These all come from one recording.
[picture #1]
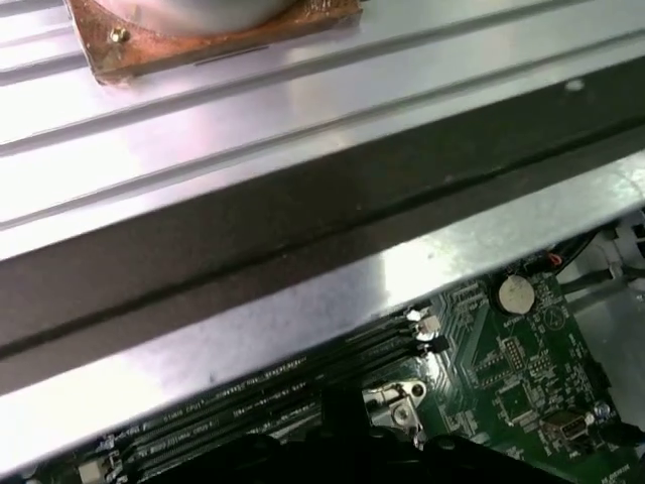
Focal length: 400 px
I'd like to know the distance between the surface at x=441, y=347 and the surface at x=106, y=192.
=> Close to 7.0 inches.
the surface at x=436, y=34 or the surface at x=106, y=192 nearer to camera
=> The surface at x=106, y=192 sits closer.
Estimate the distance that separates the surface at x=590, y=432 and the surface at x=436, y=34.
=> It comes to 9.4 inches.
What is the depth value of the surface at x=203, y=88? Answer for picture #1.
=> It's 8.6 inches away.
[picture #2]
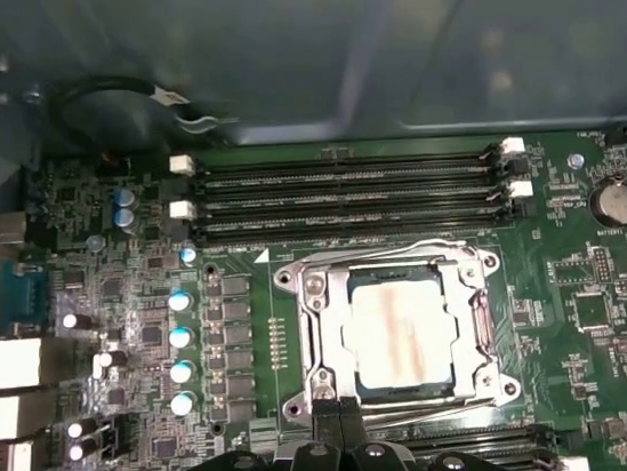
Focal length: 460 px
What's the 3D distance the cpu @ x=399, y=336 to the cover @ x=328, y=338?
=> Roughly 1.2 inches.
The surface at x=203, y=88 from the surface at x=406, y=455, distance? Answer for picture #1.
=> Roughly 8.0 inches in a straight line.
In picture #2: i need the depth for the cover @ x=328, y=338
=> The camera is 7.5 inches from the cover @ x=328, y=338.
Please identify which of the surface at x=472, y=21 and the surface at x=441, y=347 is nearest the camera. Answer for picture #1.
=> That's the surface at x=441, y=347.
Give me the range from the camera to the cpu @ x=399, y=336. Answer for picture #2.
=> Roughly 7.5 inches.
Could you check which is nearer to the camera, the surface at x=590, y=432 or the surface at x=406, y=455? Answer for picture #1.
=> The surface at x=406, y=455, by the look of it.
